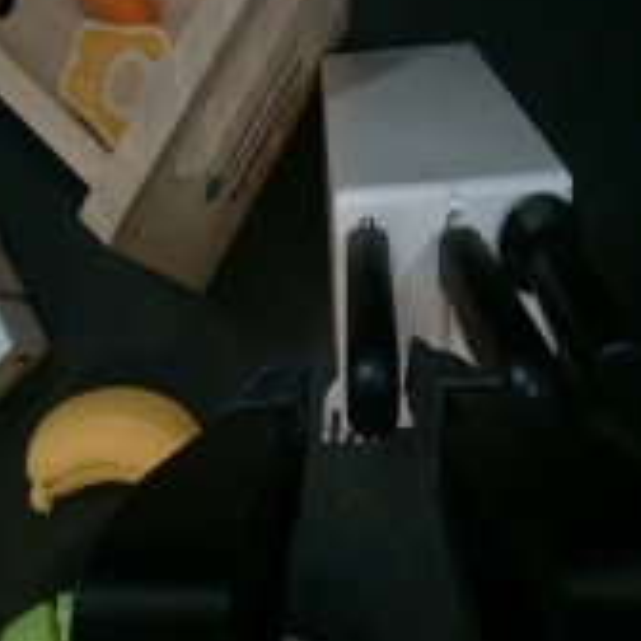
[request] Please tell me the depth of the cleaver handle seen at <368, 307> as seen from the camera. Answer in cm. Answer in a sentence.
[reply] The estimated depth of the cleaver handle seen at <368, 307> from the camera is 14.5 cm.
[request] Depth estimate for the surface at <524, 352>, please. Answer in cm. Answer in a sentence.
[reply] The z-distance from the camera to the surface at <524, 352> is 13.2 cm.
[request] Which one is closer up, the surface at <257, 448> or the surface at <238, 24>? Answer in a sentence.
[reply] The nearer to the camera, of the surface at <257, 448> and the surface at <238, 24>, is the surface at <257, 448>.
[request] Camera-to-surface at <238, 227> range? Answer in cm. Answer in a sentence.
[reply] The distance between the lens and the surface at <238, 227> is 31.0 cm.
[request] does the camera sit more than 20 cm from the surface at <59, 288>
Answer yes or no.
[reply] yes
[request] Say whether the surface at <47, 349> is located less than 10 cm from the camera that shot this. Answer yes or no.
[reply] no
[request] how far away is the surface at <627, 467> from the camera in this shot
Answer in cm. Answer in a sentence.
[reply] From the lens, the surface at <627, 467> is about 8.5 cm away.
